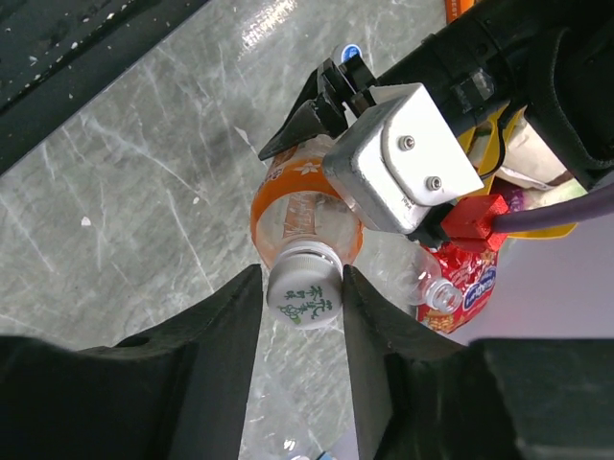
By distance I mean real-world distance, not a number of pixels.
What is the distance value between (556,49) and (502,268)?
0.743 meters

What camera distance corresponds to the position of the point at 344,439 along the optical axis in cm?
75.6

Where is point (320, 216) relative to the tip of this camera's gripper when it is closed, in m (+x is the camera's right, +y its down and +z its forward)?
(0.008, -0.024, 0.027)

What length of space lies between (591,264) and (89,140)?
2.777 feet

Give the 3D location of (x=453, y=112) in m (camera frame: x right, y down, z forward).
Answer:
(0.074, -0.062, 0.200)

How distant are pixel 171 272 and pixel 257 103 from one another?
211 millimetres

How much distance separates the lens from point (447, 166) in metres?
0.145

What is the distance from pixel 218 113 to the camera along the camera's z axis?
0.388 m

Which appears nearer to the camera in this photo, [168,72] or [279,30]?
[168,72]

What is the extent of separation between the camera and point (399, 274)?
387mm

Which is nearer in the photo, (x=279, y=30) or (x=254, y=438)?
(x=279, y=30)

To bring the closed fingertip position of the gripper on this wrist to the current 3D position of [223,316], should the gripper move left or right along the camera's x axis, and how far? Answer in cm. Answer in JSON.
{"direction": "left", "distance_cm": 1.7}

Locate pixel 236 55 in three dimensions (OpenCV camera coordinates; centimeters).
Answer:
(-7.8, -17.3, 37.6)

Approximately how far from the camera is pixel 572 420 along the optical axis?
0.029m

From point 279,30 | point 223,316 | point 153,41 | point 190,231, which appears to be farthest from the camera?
point 190,231

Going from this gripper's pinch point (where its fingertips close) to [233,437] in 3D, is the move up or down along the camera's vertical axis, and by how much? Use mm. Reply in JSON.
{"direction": "down", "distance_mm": 37}

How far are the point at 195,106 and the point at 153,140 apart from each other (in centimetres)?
5.3

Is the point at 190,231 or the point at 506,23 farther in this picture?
the point at 190,231

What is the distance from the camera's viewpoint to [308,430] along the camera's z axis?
67.9 cm

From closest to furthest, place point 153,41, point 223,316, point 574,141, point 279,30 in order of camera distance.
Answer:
1. point 223,316
2. point 574,141
3. point 153,41
4. point 279,30

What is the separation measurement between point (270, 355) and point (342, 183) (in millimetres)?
466

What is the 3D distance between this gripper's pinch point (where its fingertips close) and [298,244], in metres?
0.012

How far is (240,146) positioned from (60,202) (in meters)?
0.180

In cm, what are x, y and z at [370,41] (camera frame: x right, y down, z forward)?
(6.8, -22.3, 44.9)

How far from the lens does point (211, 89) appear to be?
376mm

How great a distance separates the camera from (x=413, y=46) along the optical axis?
0.482 m

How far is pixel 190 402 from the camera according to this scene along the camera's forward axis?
0.067m
